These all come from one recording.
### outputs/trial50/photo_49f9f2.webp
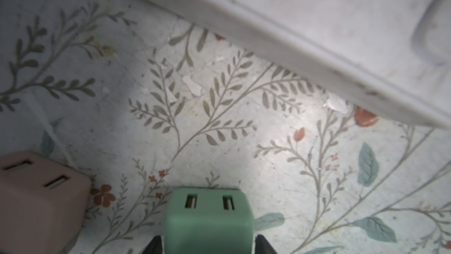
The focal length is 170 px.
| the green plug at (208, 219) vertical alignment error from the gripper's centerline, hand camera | Up by 3.0 centimeters. |
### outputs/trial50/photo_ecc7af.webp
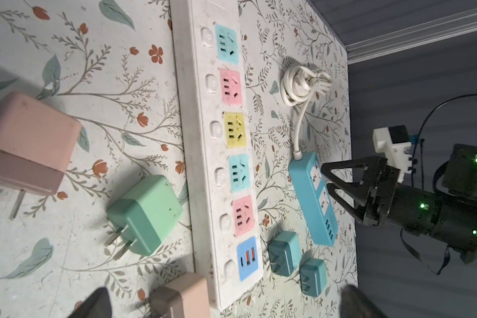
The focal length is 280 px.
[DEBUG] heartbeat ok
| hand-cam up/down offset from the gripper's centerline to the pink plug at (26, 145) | Up by 2.0 centimeters. |
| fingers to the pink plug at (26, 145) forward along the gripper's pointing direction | 7.4 centimeters. |
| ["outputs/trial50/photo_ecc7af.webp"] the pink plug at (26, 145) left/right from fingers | Left by 10.6 centimeters. |
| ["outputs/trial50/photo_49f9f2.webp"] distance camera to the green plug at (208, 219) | 7.2 centimeters. |
